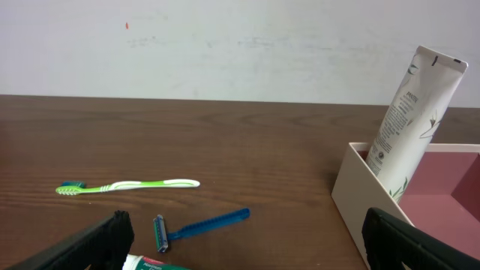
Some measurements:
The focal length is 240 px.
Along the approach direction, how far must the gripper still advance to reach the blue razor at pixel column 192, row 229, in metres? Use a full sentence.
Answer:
The forward offset of the blue razor at pixel column 192, row 229 from the gripper's fingertips along the approach axis is 0.138 metres.
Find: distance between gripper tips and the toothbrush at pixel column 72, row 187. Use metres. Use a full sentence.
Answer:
The straight-line distance between the gripper tips and the toothbrush at pixel column 72, row 187 is 0.331 metres.
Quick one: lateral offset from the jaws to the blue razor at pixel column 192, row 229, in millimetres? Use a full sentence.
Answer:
The side-to-side move that centers the gripper on the blue razor at pixel column 192, row 229 is 58 millimetres to the left.
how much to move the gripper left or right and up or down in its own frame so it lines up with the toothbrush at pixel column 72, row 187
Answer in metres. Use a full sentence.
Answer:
To line the gripper up with the toothbrush at pixel column 72, row 187 in its own frame, it should move 0.232 metres to the left and 0.137 metres down.
